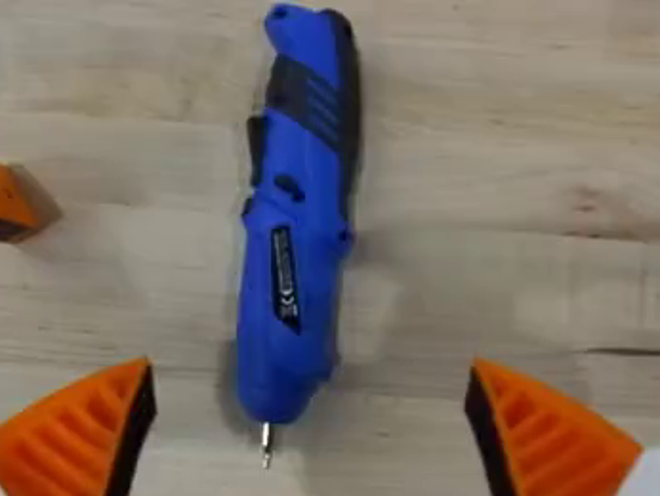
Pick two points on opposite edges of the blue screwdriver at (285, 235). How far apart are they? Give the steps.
Physical span: about 5.2 cm
Opposite edges: (247, 233), (352, 240)
Apparent span = sqrt((352 - 247)^2 + (240 - 233)^2) = 105 px
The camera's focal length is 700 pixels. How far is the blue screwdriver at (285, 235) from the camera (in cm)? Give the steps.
Depth = focal length * physical span / apparent span = 700 * 5.2 / 105 = 34.7 cm
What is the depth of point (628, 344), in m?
0.370
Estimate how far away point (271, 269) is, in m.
0.332
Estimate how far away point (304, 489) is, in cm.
37.9
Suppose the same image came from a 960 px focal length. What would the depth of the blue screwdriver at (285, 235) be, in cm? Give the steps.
Depth = focal length * physical span / apparent span = 960 * 5.2 / 105 = 47.5 cm
